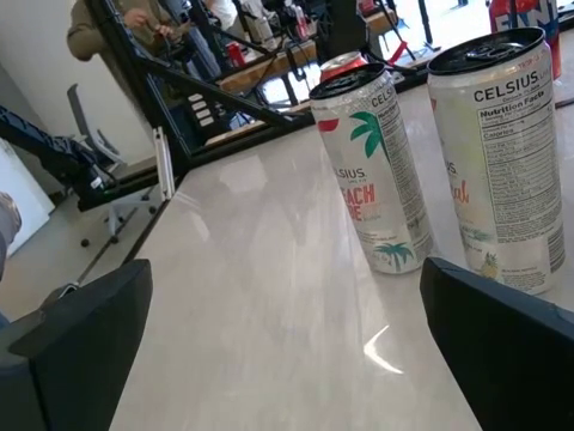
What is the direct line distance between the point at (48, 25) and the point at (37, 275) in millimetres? 2267 mm
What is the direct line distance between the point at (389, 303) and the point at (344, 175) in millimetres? 110 mm
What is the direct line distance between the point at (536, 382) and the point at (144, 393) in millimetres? 334 mm
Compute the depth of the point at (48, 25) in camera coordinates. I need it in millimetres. 3301 mm
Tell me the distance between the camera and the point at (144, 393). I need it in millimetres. 331 mm
